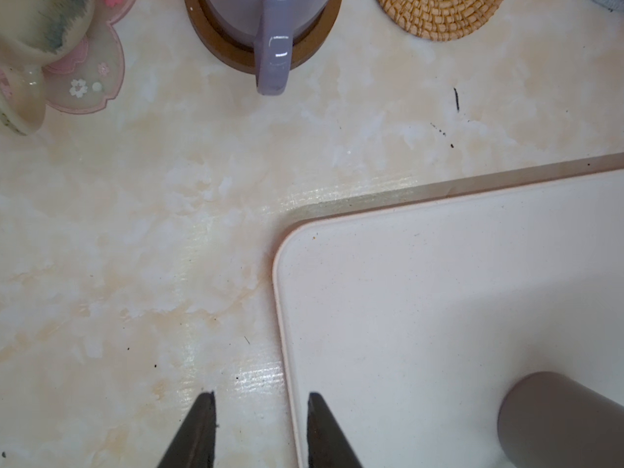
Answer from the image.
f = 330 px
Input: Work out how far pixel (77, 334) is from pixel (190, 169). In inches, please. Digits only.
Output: 5.4
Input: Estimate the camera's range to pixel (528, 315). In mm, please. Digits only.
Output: 290
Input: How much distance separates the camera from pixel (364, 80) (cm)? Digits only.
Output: 24.4
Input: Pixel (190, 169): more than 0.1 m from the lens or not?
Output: Yes.
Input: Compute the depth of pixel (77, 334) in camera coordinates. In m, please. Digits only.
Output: 0.214
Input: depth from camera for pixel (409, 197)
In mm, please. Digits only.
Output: 261
